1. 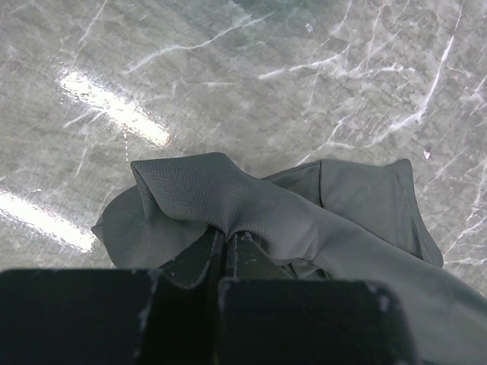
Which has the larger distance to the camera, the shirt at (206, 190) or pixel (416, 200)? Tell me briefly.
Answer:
The more distant is pixel (416, 200).
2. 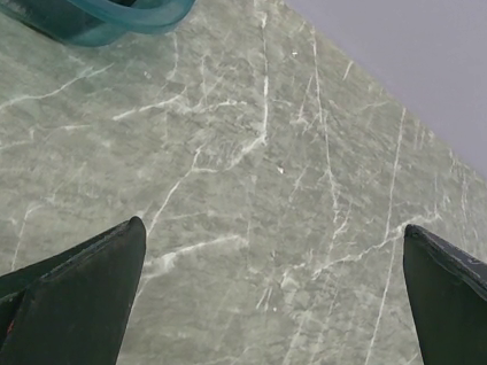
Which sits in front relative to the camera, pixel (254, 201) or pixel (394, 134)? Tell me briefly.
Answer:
Pixel (254, 201) is closer to the camera.
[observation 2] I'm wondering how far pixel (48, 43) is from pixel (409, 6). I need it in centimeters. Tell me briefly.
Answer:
It comes to 49.1 centimeters.
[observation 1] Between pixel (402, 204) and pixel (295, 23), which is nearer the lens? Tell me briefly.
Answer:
Pixel (295, 23) is nearer.
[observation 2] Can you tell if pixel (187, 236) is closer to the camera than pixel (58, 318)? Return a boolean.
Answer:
false
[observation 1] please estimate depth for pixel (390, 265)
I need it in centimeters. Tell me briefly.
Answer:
The camera is 29.0 centimeters from pixel (390, 265).
